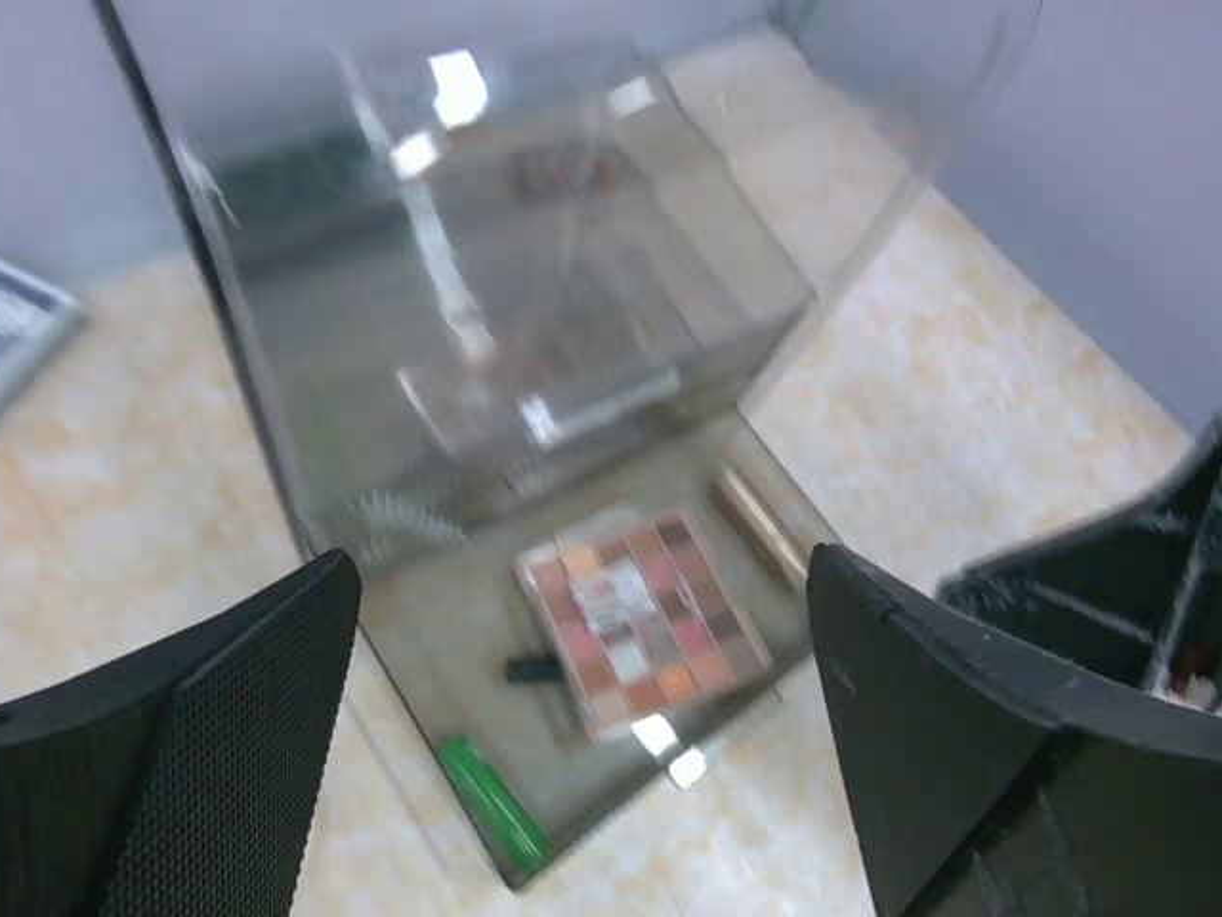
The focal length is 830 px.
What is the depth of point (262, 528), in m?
0.44
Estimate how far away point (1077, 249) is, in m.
0.66
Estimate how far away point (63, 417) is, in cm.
44.6
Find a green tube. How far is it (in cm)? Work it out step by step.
Pixel: (516, 831)
Edges: (442, 741), (541, 865)
Span in pixels = √((541 − 442)² + (865 − 741)²) = 159 px
Actual span ≈ 7.5 cm
Depth = focal length × actual span / span in pixels = 830 × 7.5 / 159 = 39.2 cm
